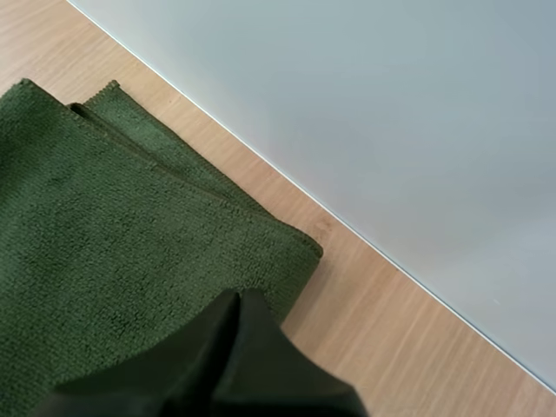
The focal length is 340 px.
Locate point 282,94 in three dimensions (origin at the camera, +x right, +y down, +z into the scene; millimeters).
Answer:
(0, -54, 156)

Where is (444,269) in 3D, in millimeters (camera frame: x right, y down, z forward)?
(81, 29, 166)

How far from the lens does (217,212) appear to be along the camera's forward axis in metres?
0.175

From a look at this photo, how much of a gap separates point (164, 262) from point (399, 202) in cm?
11.5

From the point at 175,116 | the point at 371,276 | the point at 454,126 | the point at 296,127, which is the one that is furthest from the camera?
the point at 175,116

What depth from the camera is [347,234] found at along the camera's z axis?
0.195 meters

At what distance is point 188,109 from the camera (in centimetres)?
22.0

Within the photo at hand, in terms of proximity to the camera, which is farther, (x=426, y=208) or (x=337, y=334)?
(x=337, y=334)

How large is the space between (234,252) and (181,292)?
1.24 inches

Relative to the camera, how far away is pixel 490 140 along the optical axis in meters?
0.103

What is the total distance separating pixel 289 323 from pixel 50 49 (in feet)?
0.800

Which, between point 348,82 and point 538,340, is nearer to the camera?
point 348,82

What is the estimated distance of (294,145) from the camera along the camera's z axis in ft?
0.586

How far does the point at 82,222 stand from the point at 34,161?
0.148 feet

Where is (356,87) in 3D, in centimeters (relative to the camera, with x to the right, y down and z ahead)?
(2.8, -4.6, 12.4)

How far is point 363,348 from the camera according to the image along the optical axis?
172mm

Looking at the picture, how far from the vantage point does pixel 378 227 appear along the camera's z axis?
17.9cm

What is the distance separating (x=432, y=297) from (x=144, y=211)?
0.160 meters

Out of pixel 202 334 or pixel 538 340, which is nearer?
pixel 202 334

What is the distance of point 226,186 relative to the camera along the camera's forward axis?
20.0 cm

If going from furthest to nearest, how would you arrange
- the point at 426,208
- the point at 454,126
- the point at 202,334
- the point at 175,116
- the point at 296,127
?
the point at 175,116 > the point at 296,127 > the point at 426,208 > the point at 454,126 > the point at 202,334

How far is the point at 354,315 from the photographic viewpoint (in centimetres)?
17.8

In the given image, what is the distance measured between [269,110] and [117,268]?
0.354 feet
